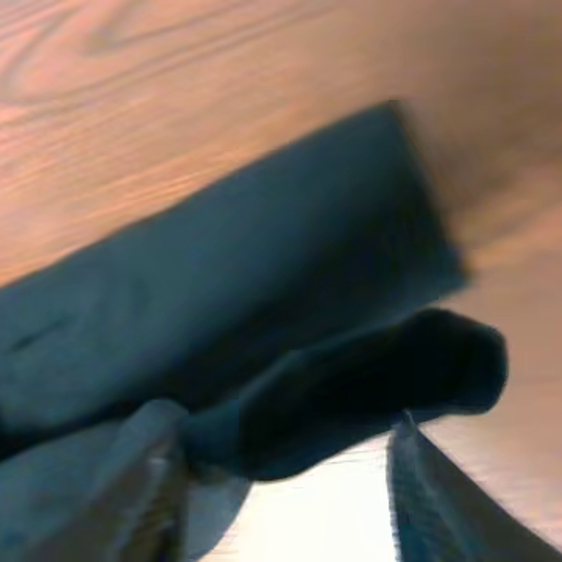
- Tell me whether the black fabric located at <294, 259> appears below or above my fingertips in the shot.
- above
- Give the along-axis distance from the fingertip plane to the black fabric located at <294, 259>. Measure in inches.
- 8.9 in
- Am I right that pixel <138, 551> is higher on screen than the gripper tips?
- no
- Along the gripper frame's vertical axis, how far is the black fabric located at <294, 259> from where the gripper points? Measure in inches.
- down 2.0 in
